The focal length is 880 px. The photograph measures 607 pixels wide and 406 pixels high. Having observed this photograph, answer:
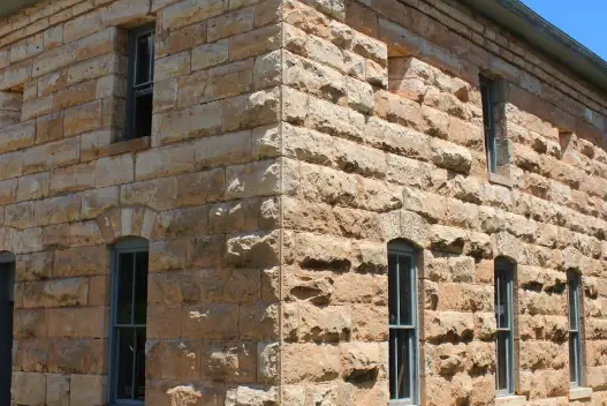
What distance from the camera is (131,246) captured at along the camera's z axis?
9993 millimetres

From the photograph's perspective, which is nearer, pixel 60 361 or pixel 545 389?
pixel 60 361

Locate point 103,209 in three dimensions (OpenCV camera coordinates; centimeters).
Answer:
(-234, 7, 1020)

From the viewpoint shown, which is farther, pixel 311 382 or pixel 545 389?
pixel 545 389

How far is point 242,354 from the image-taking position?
28.0ft

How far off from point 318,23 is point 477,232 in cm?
370

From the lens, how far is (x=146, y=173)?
32.1 feet

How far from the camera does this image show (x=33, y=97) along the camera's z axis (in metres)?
11.6

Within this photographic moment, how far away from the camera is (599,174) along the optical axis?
50.8 feet

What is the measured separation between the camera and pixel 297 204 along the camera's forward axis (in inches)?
339

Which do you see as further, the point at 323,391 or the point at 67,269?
the point at 67,269

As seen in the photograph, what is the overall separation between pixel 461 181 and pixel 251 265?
367 cm

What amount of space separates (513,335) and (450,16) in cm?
441

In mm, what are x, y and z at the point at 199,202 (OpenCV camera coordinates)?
(-1089, -7, 9200)

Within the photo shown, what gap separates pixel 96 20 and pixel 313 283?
4689mm

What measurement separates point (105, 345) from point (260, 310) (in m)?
2.44

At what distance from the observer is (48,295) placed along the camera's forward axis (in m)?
10.7

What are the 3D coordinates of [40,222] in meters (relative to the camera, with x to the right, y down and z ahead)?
(-3.31, 0.24, 11.01)

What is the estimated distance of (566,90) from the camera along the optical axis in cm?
1469

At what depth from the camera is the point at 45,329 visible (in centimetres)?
1070

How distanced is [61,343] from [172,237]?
7.36 ft

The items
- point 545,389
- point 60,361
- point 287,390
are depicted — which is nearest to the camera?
point 287,390

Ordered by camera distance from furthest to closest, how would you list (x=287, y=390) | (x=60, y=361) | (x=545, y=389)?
(x=545, y=389) → (x=60, y=361) → (x=287, y=390)
